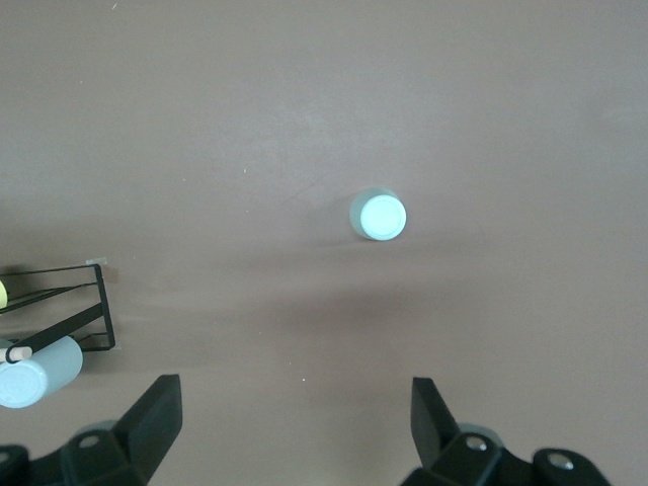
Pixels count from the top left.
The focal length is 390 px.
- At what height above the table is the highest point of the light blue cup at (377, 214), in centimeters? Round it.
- It reaches 9 cm.
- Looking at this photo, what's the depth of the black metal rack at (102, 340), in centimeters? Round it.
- 59 cm, roughly.
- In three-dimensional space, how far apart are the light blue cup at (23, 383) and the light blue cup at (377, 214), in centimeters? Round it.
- Close to 46 cm.
